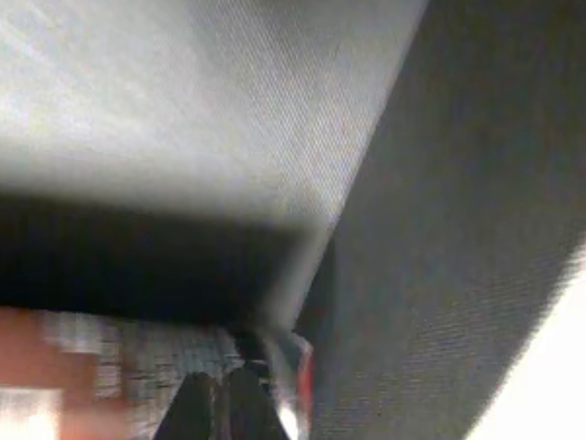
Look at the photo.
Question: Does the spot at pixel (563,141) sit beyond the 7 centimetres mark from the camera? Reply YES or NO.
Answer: YES

